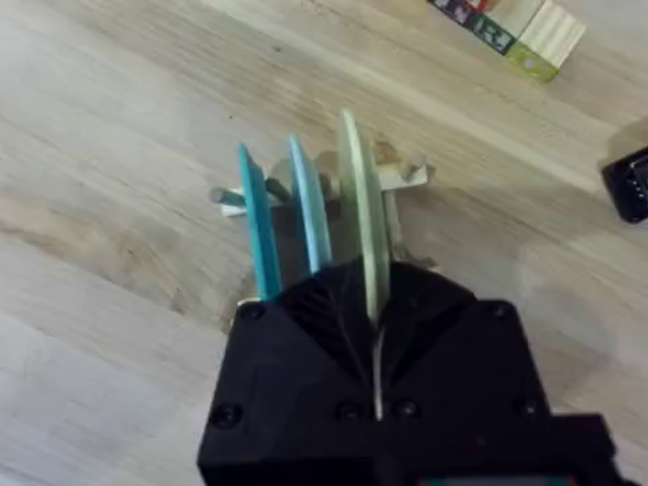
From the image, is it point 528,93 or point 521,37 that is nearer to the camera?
point 521,37

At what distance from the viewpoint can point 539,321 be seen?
12.25 inches

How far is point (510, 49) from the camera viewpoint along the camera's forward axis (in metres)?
0.29

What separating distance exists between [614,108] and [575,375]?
178 mm

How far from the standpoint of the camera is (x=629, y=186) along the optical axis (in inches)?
11.56

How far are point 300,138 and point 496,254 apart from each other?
0.15 m

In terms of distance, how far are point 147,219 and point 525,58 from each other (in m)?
0.26

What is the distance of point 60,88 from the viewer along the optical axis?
322mm

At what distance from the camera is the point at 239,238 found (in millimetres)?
319

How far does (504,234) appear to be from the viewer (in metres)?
0.31

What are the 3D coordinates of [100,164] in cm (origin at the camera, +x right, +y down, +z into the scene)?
(-13.8, -4.9, 32.2)

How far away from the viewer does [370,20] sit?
31.2 centimetres

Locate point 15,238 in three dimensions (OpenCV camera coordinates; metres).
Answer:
(-0.190, -0.003, 0.325)

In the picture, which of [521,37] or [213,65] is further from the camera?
[213,65]

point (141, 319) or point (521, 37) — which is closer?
point (521, 37)

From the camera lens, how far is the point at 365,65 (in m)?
0.31

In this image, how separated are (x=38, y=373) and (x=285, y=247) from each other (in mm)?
175

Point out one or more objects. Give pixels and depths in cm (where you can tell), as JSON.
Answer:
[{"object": "small wooden peg rack", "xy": [398, 176], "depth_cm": 29.7}, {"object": "cream-yellow plate", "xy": [359, 203]}, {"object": "pale plank worktop", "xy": [95, 161], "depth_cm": 32.2}]
